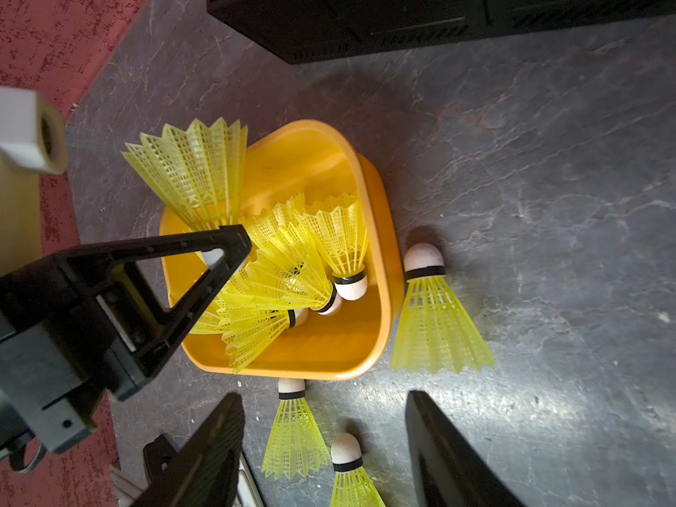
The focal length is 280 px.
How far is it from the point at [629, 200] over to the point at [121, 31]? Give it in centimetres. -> 64.8
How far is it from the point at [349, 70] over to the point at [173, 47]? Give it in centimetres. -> 27.3
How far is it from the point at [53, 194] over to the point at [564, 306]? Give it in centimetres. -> 91.4
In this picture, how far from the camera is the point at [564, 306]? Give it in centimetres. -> 18.1
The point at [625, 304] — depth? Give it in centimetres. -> 16.7
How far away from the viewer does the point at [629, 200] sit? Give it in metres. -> 0.161
